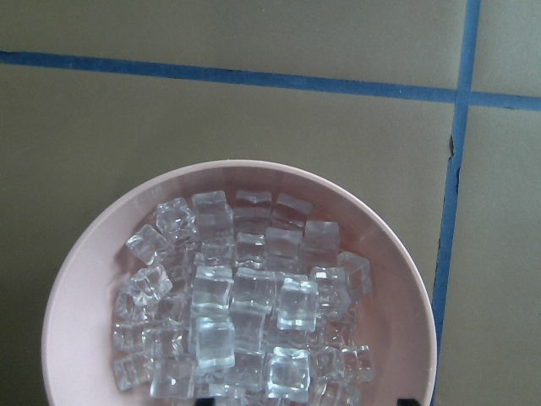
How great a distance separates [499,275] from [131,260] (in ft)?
0.880

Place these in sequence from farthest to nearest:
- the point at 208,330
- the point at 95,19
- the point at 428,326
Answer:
1. the point at 95,19
2. the point at 208,330
3. the point at 428,326

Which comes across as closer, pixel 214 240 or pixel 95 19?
pixel 214 240

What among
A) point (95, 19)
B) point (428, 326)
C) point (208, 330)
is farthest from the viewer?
point (95, 19)

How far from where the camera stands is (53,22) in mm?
285

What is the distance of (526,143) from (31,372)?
415 millimetres

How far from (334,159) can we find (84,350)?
0.207 meters

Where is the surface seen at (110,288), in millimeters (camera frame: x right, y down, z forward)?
(-102, 54, 247)

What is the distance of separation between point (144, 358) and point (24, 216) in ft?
0.472

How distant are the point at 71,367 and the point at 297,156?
0.645ft

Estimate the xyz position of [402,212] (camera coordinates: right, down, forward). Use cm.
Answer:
(9.9, 0.8, 29.5)

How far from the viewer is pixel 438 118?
0.953 ft

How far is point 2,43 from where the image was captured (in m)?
0.286

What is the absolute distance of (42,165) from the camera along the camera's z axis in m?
0.291

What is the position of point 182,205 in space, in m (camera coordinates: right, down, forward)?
(-0.055, 0.003, 0.239)

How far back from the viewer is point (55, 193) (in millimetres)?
293

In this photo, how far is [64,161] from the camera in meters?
0.291

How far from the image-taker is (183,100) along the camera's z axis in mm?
289

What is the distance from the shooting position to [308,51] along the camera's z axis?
0.942 feet

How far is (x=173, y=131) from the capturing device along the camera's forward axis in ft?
0.953

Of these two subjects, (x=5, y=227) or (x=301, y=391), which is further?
(x=5, y=227)

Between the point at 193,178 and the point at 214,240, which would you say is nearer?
the point at 193,178

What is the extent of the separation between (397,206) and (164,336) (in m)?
0.188
